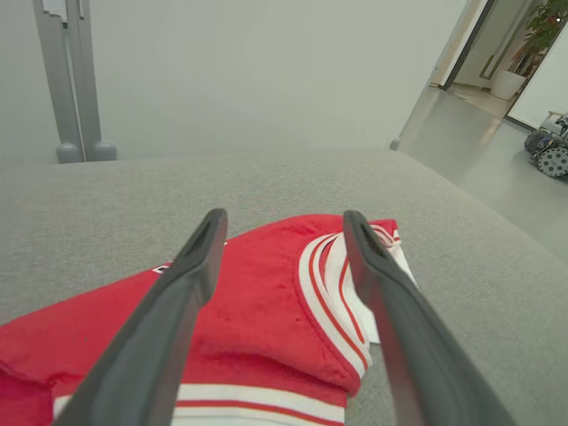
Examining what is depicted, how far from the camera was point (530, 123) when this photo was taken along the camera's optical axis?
10.467ft

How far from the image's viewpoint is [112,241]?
0.240 m

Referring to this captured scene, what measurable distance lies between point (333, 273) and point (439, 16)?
94.8 cm

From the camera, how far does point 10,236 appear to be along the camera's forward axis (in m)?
0.218

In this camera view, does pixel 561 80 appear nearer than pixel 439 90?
Yes

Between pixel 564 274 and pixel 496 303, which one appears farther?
pixel 564 274

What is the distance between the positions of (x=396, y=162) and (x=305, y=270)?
0.416 metres

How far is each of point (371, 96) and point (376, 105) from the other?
0.048 meters

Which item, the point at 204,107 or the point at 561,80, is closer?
the point at 204,107

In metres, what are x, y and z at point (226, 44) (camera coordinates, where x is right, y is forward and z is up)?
(-0.119, 0.584, 0.354)

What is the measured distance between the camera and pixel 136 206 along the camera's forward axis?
281 mm

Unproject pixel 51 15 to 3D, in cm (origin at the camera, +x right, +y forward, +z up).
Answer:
(-37.1, 42.1, 31.5)

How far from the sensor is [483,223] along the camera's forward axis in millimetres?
461

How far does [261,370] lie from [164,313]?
0.130 metres

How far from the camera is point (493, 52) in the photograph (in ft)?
12.642

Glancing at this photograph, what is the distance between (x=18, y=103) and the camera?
470mm

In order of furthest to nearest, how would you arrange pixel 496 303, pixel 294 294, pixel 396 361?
pixel 496 303 → pixel 294 294 → pixel 396 361

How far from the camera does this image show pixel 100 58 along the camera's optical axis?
491mm

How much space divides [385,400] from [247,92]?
0.650 metres

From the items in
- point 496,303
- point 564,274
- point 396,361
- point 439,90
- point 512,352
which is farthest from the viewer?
point 439,90

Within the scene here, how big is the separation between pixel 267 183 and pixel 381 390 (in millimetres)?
253

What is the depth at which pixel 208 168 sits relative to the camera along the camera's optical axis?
0.375 metres

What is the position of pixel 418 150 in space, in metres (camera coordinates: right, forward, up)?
(0.940, 2.022, 0.438)
